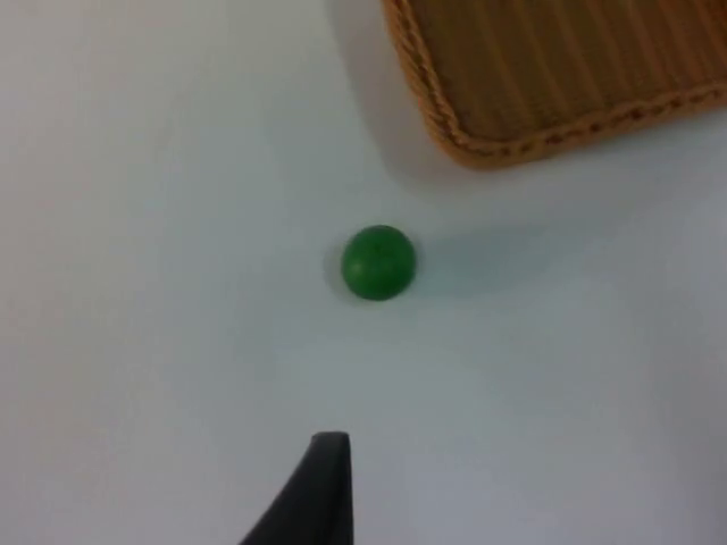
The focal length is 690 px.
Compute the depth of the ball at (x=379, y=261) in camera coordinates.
380 mm
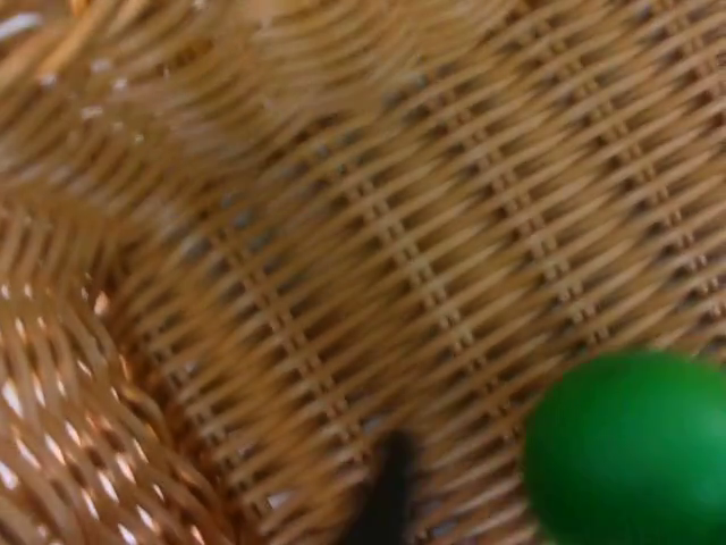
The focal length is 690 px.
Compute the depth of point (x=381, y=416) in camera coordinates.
143 mm
